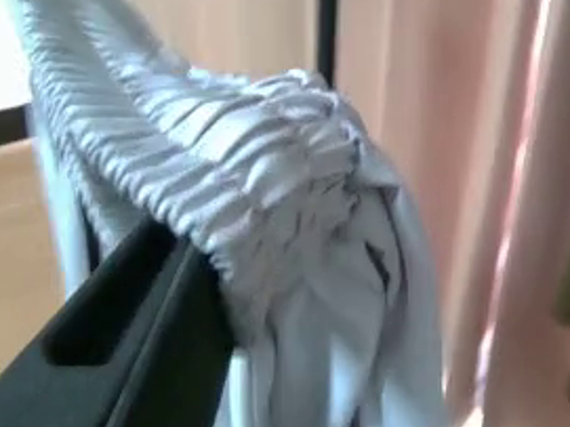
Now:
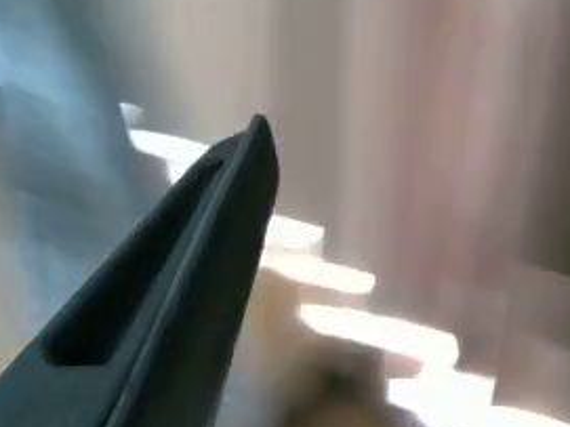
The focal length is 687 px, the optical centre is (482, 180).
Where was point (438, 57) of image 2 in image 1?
[456, 112]
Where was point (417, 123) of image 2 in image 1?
[436, 176]
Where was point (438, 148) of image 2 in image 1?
[457, 201]
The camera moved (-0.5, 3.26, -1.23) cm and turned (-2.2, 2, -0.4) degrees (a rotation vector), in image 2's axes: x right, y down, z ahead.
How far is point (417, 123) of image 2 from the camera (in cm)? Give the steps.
In image 1: (436, 176)
Lens distortion: small
With the camera's turn undone = (436, 176) rotated by (2.2, -2, 0.4) degrees = (412, 149)
Parallax in y = 149 - 123 = 26 px
Pixels from centre = 149 - 180 = -31 px
Depth = (focal length × move down - pixels from centre × move ahead) / parallax = (687 × 3.26 - (-31) × (-1.23)) / 26 = (2239.62 - 38.13) / 26 = 2201.49 / 26 = 84.7 cm
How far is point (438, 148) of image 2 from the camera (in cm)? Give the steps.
In image 1: (457, 201)
Lens distortion: small
With the camera's turn undone = (457, 201) rotated by (2.2, -2, 0.4) degrees = (433, 174)
Parallax in y = 174 - 148 = 26 px
Pixels from centre = 174 - 180 = -6 px
Depth = (focal length × move down - pixels from centre × move ahead) / parallax = (687 × 3.26 - (-6) × (-1.23)) / 26 = (2239.62 - 7.38) / 26 = 2232.24 / 26 = 85.9 cm
